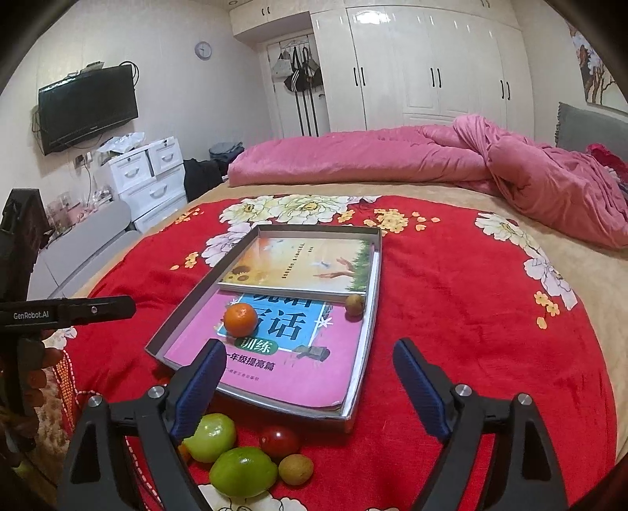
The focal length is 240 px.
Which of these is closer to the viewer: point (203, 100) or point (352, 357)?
Point (352, 357)

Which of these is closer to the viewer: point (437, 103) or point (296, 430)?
Point (296, 430)

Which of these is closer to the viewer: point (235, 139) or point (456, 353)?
Point (456, 353)

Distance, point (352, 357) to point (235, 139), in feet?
9.4 feet

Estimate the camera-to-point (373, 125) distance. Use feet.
7.1 feet

